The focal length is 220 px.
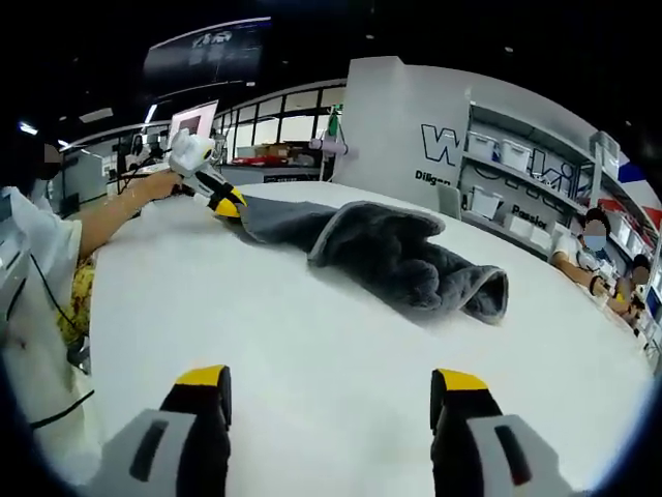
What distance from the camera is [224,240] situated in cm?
34.2

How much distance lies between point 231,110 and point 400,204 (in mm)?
6320

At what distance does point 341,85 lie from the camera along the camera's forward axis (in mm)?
2735

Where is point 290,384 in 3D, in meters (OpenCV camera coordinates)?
(-0.031, 0.087, 0.140)

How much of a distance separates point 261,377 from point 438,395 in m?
0.121

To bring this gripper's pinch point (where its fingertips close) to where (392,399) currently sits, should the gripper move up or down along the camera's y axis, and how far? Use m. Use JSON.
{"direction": "down", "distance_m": 0.045}

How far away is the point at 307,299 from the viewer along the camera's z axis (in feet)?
0.767

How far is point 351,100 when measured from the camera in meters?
2.280

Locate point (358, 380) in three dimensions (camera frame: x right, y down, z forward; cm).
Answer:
(2.0, 8.8, 15.0)

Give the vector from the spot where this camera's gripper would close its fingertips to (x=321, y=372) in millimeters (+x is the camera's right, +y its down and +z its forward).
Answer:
(-20, 27, 26)

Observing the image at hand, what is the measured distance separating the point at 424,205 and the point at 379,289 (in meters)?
2.525

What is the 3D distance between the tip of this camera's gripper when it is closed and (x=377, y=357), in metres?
0.059

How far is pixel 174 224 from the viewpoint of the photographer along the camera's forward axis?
0.388 meters

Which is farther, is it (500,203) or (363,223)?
(500,203)

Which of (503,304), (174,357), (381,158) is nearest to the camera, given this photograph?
(174,357)

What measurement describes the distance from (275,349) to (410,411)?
4.66 inches

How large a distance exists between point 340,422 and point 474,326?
0.202 meters

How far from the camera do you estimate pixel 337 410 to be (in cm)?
12.5

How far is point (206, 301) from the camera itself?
201mm

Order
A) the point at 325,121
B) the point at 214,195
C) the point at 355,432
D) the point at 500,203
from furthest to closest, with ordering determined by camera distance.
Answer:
1. the point at 325,121
2. the point at 500,203
3. the point at 214,195
4. the point at 355,432

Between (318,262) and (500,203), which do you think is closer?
(318,262)

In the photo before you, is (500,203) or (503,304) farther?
(500,203)

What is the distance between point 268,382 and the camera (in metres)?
0.137

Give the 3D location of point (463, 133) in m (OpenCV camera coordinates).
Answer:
(1.519, -1.532, 1.806)

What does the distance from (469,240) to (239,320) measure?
673 mm

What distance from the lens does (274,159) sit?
2.275 m

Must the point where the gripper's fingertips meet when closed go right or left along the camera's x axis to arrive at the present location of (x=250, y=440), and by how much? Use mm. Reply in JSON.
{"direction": "left", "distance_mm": 61}
